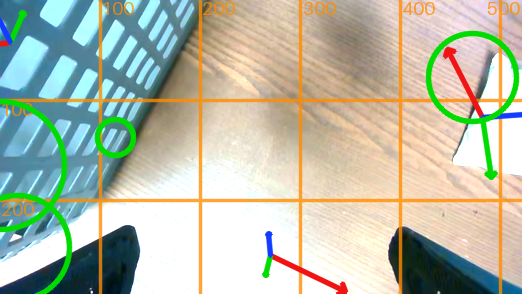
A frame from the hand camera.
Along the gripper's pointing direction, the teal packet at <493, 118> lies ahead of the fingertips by 8.6 inches.
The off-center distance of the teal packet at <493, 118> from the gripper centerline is 10.6 inches right.
